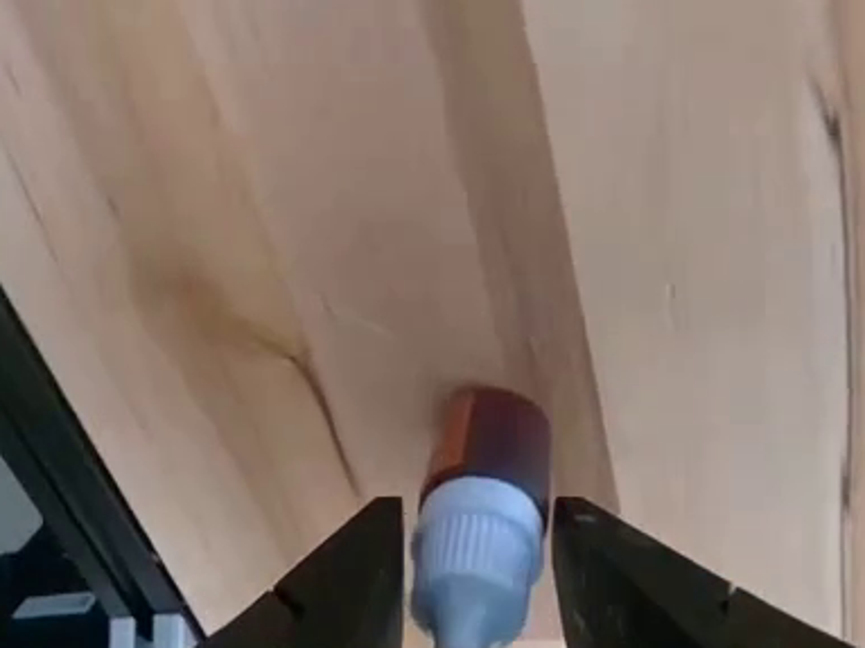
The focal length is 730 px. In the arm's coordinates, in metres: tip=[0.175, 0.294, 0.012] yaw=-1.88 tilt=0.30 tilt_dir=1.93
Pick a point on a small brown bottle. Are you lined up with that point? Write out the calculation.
Small brown bottle: pixel (484, 500)
Going straight down, the gripper lands at: (482, 521)
Offset right in the image: about 0.001 m
Offset up in the image: about 0.011 m
Image right, in the arm's axes = (cos(yaw), sin(yaw)) = (cos(-1.88), sin(-1.88)) = (-0.304, -0.953)
Image up, in the arm's axes = (-sin(yaw), cos(yaw)) = (0.953, -0.304)
Move = offset right * image right + offset up * image up = 0.001 * (-0.304, -0.953) + 0.011 * (0.953, -0.304) = (0.010, -0.004) m
Goal = tip + move = (0.175, 0.294) + (0.010, -0.004) = (0.185, 0.290) m
Distance to move = sqrt(0.010^2 + (-0.004)^2) = 0.011 m
Lined up (within 0.02 m)? 0.011 < 0.02, so yes
